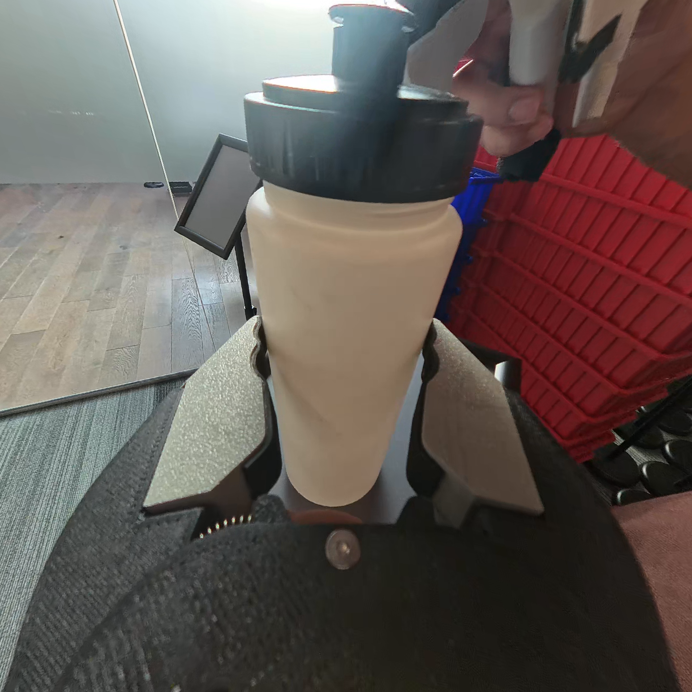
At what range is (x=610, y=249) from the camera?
53.0 centimetres

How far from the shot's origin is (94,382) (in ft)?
4.857

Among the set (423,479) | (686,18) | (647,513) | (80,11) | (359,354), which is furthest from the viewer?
(80,11)

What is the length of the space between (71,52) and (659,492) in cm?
257.4

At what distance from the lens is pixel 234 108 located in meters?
0.986

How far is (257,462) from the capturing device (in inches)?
2.71

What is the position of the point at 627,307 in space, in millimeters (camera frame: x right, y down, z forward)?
(507, -69, 522)

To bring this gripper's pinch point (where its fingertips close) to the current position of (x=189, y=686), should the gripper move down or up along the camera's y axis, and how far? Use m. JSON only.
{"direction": "down", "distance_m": 0.058}

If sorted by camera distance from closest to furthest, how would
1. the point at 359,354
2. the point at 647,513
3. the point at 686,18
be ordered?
the point at 359,354
the point at 686,18
the point at 647,513

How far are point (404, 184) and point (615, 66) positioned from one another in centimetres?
9.9

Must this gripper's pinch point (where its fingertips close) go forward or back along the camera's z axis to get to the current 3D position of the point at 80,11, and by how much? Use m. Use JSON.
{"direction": "forward", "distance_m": 0.599}

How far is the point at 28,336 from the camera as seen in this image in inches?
66.16

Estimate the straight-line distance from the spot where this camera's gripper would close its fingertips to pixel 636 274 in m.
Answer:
0.611

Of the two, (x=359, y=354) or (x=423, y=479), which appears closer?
(x=423, y=479)

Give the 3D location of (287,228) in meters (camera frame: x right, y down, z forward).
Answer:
(-0.016, -0.031, 0.078)

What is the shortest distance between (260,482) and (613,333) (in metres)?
0.712

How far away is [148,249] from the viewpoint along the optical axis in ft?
8.593

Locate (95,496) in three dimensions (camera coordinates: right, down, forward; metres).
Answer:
(-0.053, 0.032, 0.061)

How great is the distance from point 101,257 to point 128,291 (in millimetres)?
675

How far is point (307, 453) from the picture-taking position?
150mm

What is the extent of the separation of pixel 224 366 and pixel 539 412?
832 mm

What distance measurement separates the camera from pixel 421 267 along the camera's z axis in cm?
8.2

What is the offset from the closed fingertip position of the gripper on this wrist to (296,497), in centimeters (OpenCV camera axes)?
(-3.4, 11.9, 4.8)

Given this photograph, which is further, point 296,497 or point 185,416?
point 296,497

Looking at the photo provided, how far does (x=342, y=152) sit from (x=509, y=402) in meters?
0.079

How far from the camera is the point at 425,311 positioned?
0.327ft

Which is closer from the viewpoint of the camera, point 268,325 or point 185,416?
point 185,416
